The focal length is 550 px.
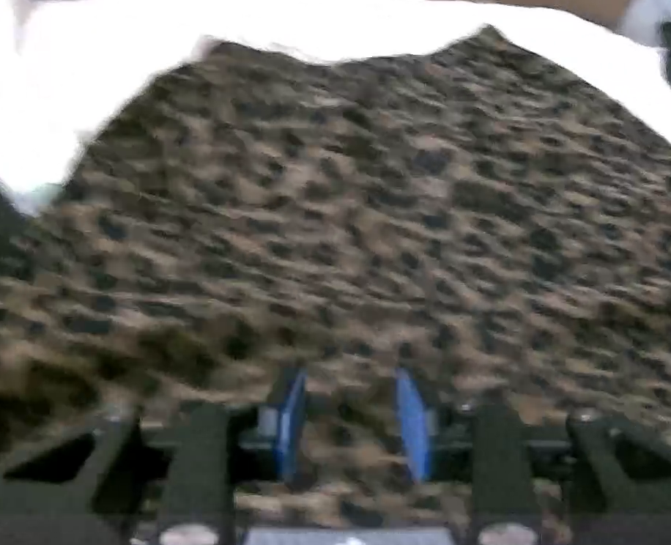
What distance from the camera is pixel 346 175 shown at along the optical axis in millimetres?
350

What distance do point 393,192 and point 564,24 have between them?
35.7cm

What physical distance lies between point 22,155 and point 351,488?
31.4 centimetres

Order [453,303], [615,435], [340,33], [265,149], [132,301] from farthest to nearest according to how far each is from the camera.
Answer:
1. [340,33]
2. [265,149]
3. [453,303]
4. [132,301]
5. [615,435]

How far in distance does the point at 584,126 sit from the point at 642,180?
2.79 inches

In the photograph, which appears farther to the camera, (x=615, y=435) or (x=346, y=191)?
(x=346, y=191)

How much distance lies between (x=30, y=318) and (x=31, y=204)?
112 mm

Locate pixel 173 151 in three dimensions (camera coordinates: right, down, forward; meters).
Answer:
(-0.112, -0.083, 0.359)

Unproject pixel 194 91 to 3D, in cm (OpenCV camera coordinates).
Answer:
(-10.4, -13.2, 37.3)

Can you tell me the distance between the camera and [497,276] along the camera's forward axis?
1.060 feet

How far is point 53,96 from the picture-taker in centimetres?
37.3

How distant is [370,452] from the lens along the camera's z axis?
26.5 cm

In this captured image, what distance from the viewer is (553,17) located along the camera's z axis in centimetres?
53.0

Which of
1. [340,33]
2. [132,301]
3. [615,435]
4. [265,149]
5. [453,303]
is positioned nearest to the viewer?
[615,435]

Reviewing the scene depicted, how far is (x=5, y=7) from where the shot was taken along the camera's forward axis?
1.272 ft

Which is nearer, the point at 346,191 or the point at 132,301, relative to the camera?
the point at 132,301

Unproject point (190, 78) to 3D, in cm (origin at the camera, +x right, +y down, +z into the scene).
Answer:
(-10.9, -14.4, 37.8)

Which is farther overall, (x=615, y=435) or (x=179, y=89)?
(x=179, y=89)

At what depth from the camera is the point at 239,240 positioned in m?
0.332

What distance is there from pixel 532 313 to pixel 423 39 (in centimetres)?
29.8

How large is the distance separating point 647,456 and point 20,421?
0.257 m

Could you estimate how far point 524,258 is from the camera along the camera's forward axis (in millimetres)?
335

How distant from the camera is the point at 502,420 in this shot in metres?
0.096
